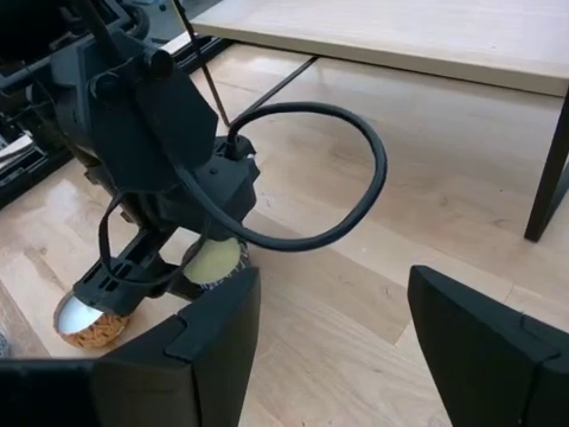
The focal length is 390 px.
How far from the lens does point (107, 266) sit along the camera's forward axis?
261 millimetres

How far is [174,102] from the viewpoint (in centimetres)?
18.8

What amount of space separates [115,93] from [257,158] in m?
0.32

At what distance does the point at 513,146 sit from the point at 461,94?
11.3cm

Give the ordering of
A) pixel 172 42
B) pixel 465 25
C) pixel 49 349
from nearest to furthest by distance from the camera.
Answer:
pixel 465 25
pixel 49 349
pixel 172 42

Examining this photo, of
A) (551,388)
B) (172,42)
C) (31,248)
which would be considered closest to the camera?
(551,388)

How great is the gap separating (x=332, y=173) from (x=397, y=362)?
0.720 ft

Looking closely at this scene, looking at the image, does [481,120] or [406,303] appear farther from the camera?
[481,120]

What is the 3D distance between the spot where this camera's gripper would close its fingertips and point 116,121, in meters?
0.13

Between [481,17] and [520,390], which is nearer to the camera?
[520,390]

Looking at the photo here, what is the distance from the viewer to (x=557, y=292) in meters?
0.28

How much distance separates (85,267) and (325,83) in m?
0.40

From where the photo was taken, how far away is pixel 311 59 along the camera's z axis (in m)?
0.62

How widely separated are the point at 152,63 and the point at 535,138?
1.259 feet

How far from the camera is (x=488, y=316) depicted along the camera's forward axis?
7.1 centimetres

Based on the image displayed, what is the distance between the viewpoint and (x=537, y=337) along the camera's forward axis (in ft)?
0.21

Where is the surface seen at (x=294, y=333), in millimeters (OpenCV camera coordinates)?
(9, 99, 316)

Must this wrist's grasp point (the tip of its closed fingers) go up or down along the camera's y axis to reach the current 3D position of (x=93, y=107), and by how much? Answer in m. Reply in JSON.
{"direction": "up", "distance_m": 0.065}

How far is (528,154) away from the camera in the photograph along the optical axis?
374 mm

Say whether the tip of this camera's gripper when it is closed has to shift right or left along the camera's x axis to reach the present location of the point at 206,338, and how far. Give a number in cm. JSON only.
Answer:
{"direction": "left", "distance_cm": 2.7}

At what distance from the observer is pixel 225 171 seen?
0.856ft

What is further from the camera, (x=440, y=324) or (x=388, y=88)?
(x=388, y=88)

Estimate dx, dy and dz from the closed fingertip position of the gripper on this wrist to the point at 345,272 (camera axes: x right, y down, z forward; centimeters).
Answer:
(4.1, 3.3, 23.3)

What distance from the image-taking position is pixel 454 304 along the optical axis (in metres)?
0.08

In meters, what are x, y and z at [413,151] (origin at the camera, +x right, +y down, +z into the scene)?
(0.143, -0.069, 0.423)

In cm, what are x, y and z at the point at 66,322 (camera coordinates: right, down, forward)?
(-19.3, 9.6, 34.3)

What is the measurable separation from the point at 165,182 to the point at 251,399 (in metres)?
0.19
